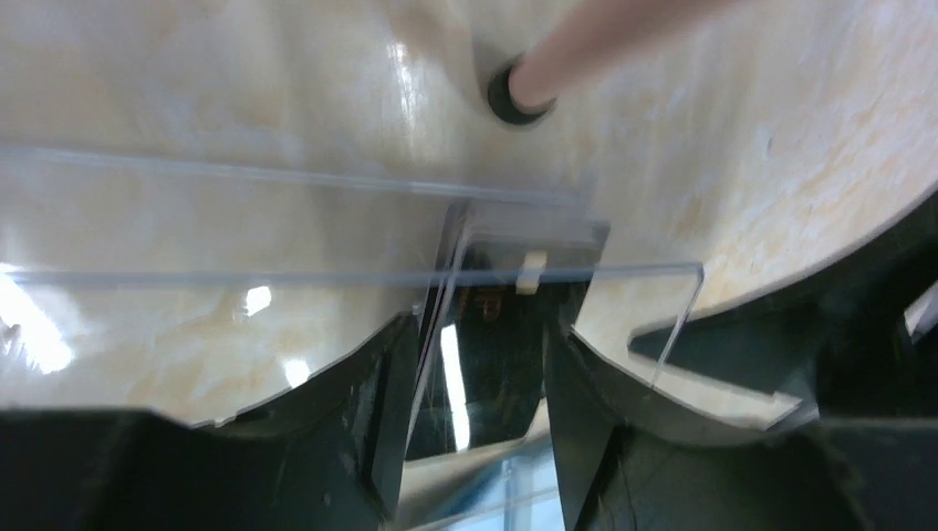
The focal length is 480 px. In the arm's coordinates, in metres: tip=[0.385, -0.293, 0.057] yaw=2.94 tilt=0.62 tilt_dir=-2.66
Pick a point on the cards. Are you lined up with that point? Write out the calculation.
Cards: at (488, 366)
Where the gripper would land if it went straight down: (473, 324)
Error right in the picture ≈ 0.006 m
Error up in the picture ≈ -0.019 m
Picture right, in the arm's axes = (cos(yaw), sin(yaw)) = (cos(2.94), sin(2.94)) = (-0.980, 0.200)
Picture up, in the arm's axes = (-sin(yaw), cos(yaw)) = (-0.200, -0.980)
Move = error right × picture right + error up × picture up = 0.006 × (-0.980, 0.200) + (-0.019) × (-0.200, -0.980) = (-0.002, 0.020) m
Goal = tip + move = (0.385, -0.293) + (-0.002, 0.020) = (0.383, -0.273) m
Distance to move = √((-0.002)² + 0.020²) = 0.02010 m
Lined up (within 0.02 m)? 0.02010 ≥ 0.02, so no
